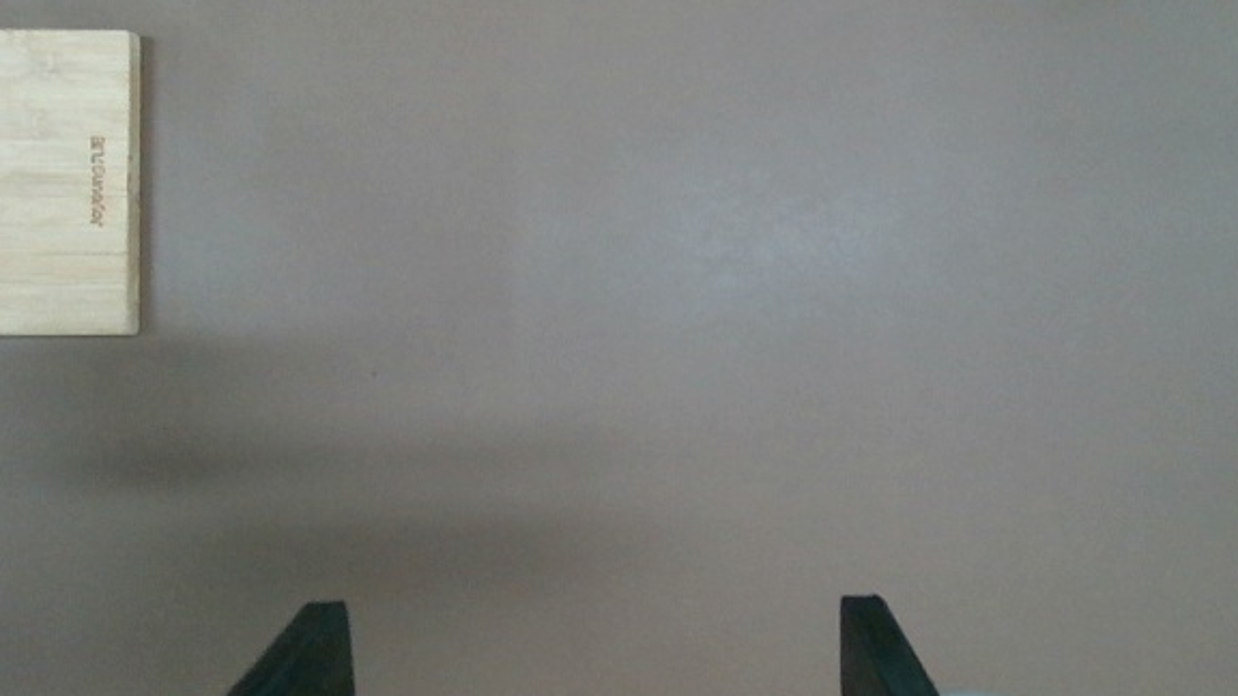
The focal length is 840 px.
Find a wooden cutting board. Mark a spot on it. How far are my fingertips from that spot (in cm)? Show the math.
Where the fingertips would meet: pixel (599, 607), depth ≈ 16.4 cm
Wooden cutting board: pixel (50, 97), depth ≈ 64.0 cm
Ahead = object depth - fingertip depth = 64.0 - 16.4 = 47.6 cm
Right of the fingertips ≈ -45.9 cm
Down from the fingertips ≈ -22.0 cm
Straight-line distance = √(ahead² + right² + down²) = √(47.6² + (-45.9)² + (-22.0)²) = 69.7 cm
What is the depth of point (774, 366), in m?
0.665
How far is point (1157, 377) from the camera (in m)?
0.670
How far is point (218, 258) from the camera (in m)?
0.657
